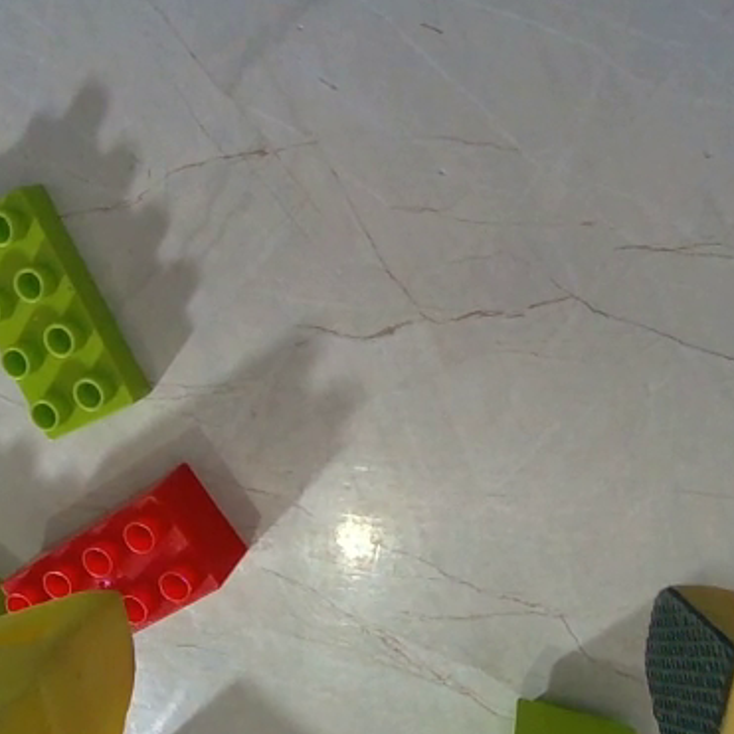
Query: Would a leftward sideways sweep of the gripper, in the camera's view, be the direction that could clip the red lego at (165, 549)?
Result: Yes
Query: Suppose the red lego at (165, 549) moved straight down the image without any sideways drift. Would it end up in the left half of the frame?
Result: Yes
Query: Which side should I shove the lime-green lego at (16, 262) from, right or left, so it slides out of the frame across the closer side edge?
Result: Right
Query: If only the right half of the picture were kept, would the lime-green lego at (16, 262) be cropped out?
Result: Yes
